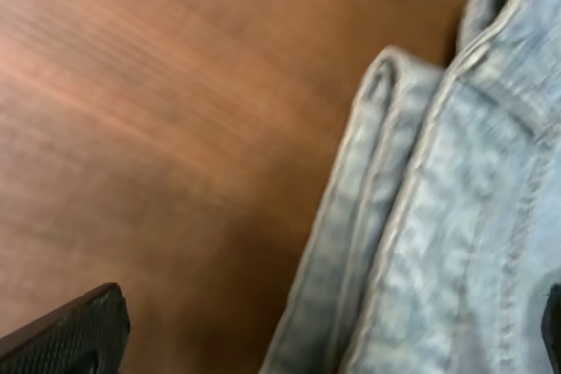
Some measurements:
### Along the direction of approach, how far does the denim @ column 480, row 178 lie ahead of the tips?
8.8 centimeters in the pointing direction.

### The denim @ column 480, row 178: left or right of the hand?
I'm going with right.

